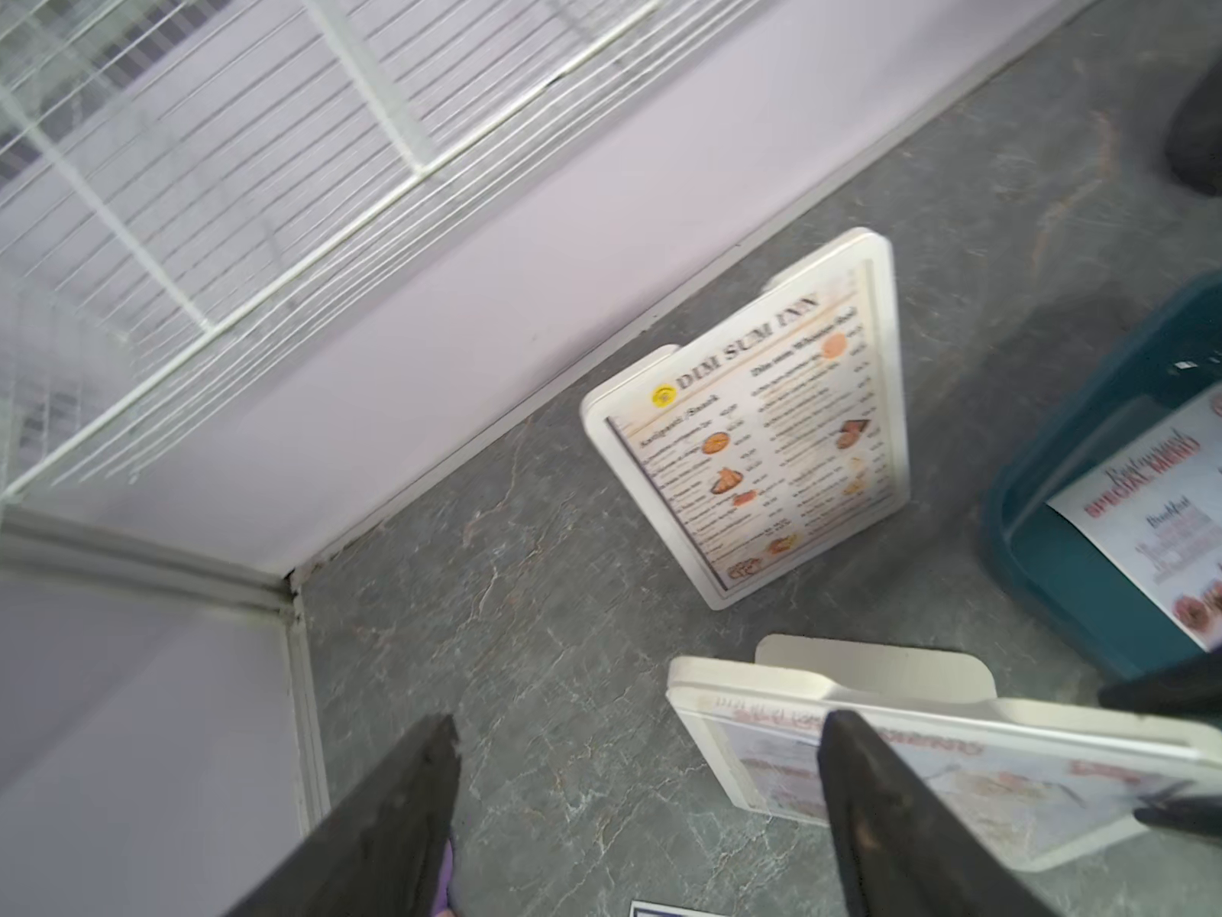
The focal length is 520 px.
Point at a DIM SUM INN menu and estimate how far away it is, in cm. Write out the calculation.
Location: (745, 431)
Opposite edges: (644, 511), (898, 355)
Size in the image = √((898 − 644)² + (511 − 355)²) = 298 px
Actual size ≈ 16.8 cm
Depth = focal length × actual size ÷ size in the image = 520 × 16.8 ÷ 298 = 29.3 cm
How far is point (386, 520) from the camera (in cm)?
55.6
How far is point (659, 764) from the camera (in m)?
0.377
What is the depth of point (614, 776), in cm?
38.3
